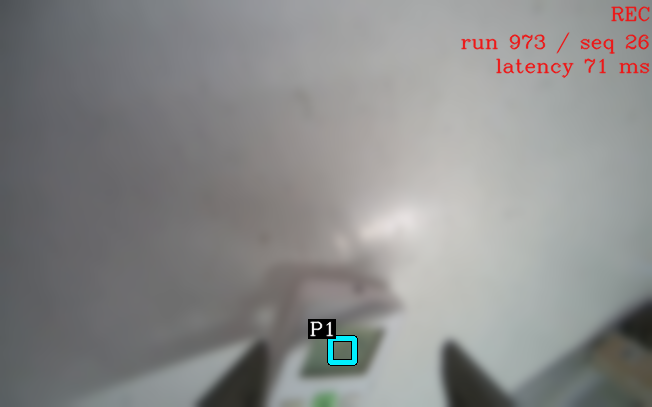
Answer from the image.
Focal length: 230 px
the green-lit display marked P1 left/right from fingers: Left 0.3 centimeters
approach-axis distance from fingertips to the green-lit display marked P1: 0.7 centimeters
